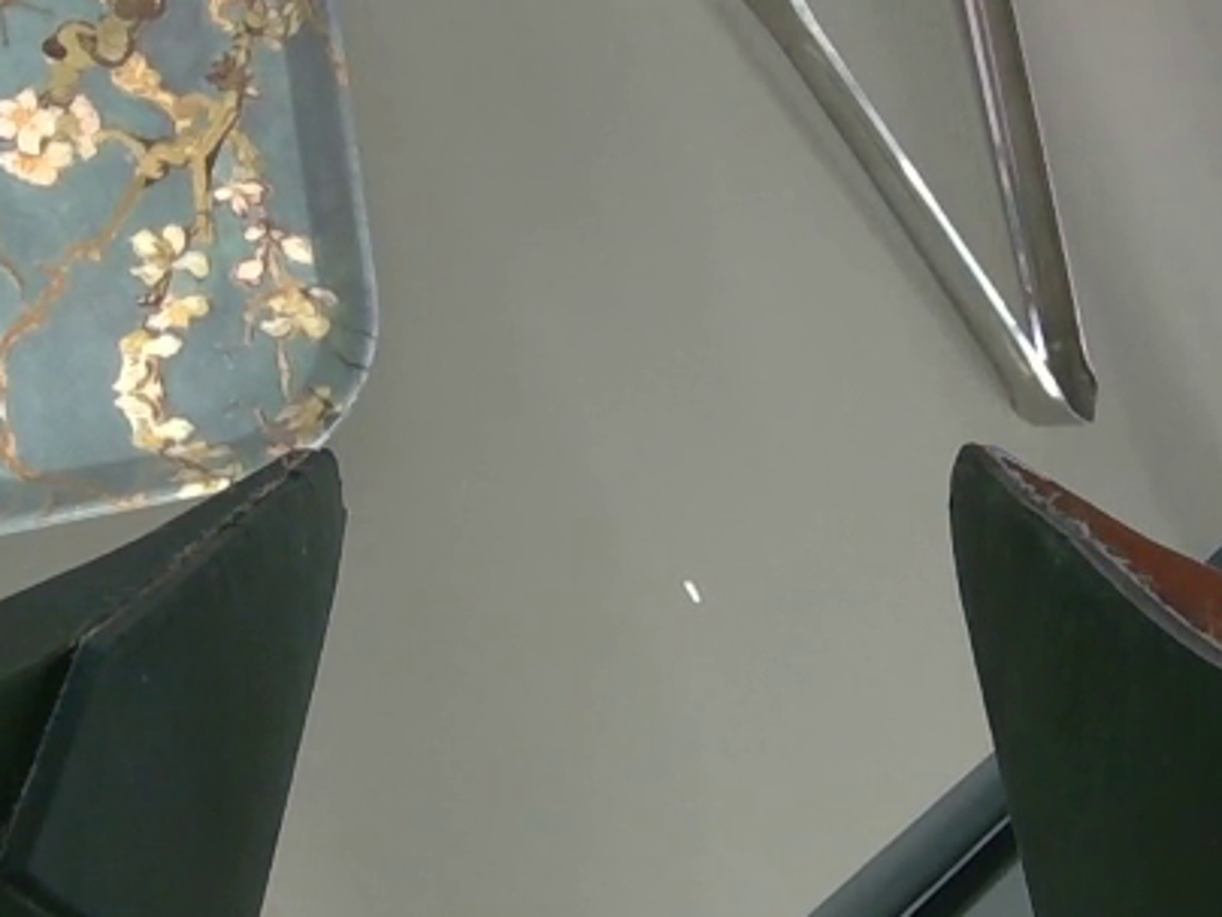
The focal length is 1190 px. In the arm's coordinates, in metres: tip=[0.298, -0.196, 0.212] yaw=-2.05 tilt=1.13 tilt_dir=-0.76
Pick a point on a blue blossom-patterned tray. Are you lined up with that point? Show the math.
Blue blossom-patterned tray: at (10, 216)
Where the gripper would land, going straight down: (277, 511)
Gap right in the image ≈ -0.070 m
Gap up in the image ≈ 0.070 m
Image right, in the arm's axes = (cos(yaw), sin(yaw)) = (cos(-2.05), sin(-2.05)) = (-0.461, -0.887)
Image up, in the arm's axes = (-sin(yaw), cos(yaw)) = (0.887, -0.461)
Move = gap right × image right + gap up × image up = -0.070 × (-0.461, -0.887) + 0.070 × (0.887, -0.461) = (0.094, 0.030) m
Goal = tip + move = (0.298, -0.196) + (0.094, 0.030) = (0.392, -0.166) m
Distance to move = √(0.094² + 0.030²) = 0.099 m
Lined up (within 0.02 m)? 0.099 ≥ 0.02, so no
